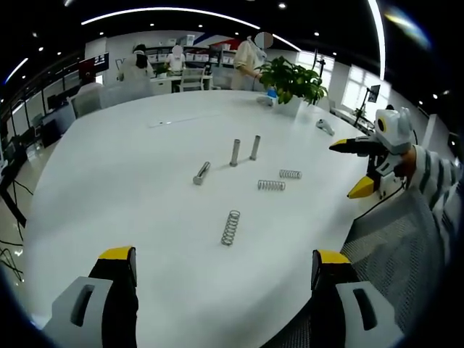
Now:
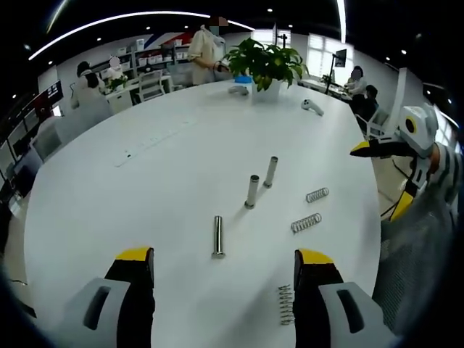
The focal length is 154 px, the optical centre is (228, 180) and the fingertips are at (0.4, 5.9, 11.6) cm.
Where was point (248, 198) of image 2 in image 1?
[232, 157]
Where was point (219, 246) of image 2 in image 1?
[201, 176]
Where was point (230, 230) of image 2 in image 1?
[213, 172]
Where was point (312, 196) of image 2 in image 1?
[286, 173]
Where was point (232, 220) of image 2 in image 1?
[217, 168]
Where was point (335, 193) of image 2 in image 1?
[309, 180]
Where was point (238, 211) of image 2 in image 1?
[223, 165]
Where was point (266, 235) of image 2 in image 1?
[236, 183]
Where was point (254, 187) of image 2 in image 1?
[237, 147]
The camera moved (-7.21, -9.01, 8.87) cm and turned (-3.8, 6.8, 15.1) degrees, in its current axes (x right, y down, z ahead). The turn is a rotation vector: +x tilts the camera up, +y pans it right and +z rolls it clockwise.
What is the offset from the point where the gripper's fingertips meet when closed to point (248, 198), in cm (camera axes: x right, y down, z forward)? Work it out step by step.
Same point in image 1: (232, 157)
Lens distortion: small
With the camera's turn undone = (232, 157) rotated by (3.8, -6.8, -15.1) degrees = (206, 149)
Parallax in y = 149 − 198 = -49 px
Pixels from centre = 149 − 180 = -31 px
Depth = (focal length × move down − pixels from centre × move ahead) / parallax = (154 × (-9.01) − (-31) × 8.87) / (-49) = (-1387.54 − (-274.97)) / (-49) = -1112.57 / (-49) = 22.7 cm
Right of the camera = (x − centre x) × depth / focal length = (248 − 228) × 22.7 / 154 = 2.9 cm
Down from the camera = (y − centre y) × depth / focal length = (198 − 180) × 22.7 / 154 = 2.7 cm
Offset = (right, down, depth) − fingertips = (2.9, 2.7, 22.7) − (0.4, 5.9, 11.6) = (2.5, -3.2, 11.1) cm
Would closing now pinch that exact spot? no
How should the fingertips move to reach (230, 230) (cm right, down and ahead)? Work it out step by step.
Same point in image 1: (213, 172)
Lens distortion: small
With the camera's turn undone = (213, 172) rotated by (3.8, -6.8, -15.1) degrees = (191, 168)
Parallax in y = 168 − 230 = -62 px
Pixels from centre = 168 − 180 = -12 px
Depth = (focal length × move down − pixels from centre × move ahead) / parallax = (154 × (-9.01) − (-12) × 8.87) / (-62) = (-1387.54 − (-106.44)) / (-62) = -1281.1 / (-62) = 20.7 cm
Right of the camera ≈ 0.3 cm
Down from the camera ≈ 6.9 cm
Offset = (right, down, depth) − fingertips = (0.3, 6.9, 20.7) − (0.4, 5.9, 11.6) = (-0.1, 1.0, 9.1) cm
Would closing now pinch that exact spot? no
